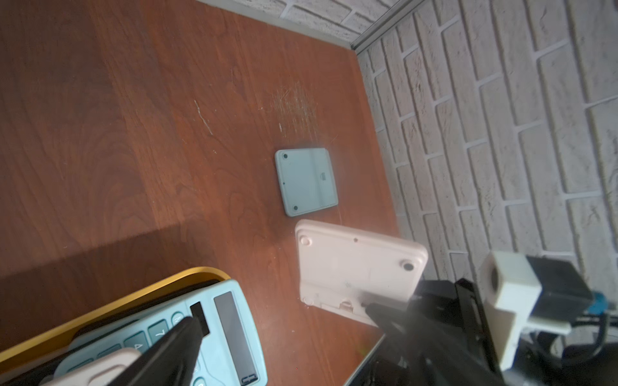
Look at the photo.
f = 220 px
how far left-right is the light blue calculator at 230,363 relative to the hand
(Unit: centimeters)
left by 7.9 centimeters
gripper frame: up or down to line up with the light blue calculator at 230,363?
down
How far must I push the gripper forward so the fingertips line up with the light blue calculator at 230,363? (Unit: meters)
0.070 meters
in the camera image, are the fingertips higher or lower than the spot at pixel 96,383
higher
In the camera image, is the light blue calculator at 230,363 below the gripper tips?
yes
